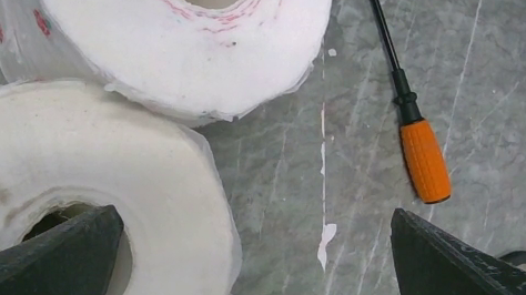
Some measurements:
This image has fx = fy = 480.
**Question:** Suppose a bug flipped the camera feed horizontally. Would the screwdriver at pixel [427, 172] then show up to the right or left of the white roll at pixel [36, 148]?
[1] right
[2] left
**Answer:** [2] left

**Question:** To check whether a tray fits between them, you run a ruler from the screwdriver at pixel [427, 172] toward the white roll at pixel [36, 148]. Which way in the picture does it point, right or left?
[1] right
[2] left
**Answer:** [2] left

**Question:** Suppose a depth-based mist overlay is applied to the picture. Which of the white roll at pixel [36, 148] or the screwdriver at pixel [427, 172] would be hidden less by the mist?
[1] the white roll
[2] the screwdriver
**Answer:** [1] the white roll

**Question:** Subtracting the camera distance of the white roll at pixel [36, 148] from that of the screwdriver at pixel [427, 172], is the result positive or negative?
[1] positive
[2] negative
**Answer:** [1] positive

